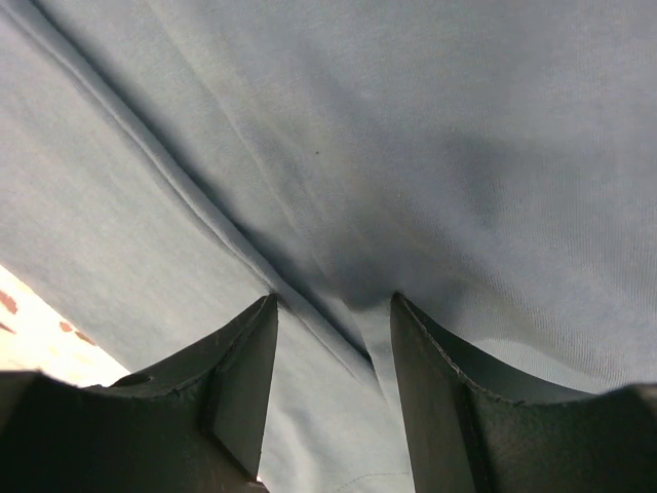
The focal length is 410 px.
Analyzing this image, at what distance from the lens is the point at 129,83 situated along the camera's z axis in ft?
0.41

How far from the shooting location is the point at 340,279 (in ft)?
0.47

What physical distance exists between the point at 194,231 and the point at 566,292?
0.13 metres

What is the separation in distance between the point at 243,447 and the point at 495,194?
92mm

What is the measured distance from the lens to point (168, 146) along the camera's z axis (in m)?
0.13

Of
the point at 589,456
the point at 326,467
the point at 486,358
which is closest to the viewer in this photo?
the point at 589,456

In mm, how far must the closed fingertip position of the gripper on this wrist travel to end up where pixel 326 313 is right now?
11

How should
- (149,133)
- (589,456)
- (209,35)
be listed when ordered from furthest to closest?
(149,133)
(209,35)
(589,456)

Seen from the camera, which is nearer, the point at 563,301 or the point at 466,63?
the point at 466,63

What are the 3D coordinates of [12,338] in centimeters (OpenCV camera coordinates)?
(-19.6, 5.2, 24.2)

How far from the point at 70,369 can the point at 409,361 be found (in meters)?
0.24

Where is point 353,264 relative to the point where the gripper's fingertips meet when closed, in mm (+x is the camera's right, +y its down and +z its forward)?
(7, -14, -10)

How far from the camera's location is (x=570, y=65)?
0.09 metres

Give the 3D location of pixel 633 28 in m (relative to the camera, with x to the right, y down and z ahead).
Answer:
(0.060, -0.045, 0.081)

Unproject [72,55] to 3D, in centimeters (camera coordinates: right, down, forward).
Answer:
(-8.0, -6.0, 12.1)

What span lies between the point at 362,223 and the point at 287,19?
0.196ft

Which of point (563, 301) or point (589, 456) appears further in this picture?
point (563, 301)

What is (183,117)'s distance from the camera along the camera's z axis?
12.6cm

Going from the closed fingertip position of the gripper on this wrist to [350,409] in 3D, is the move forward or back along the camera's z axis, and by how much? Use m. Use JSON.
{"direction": "forward", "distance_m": 0.041}

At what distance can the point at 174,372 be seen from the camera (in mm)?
76

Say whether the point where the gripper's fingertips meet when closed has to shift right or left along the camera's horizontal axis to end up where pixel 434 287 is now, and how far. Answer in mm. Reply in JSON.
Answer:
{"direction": "right", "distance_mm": 34}

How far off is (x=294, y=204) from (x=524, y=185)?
69mm

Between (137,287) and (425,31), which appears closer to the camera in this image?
(425,31)

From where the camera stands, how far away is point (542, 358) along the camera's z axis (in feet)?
0.46

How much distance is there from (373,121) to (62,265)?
6.31 inches

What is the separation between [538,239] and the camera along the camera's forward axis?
4.58 inches

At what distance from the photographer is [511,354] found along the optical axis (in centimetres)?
14.3
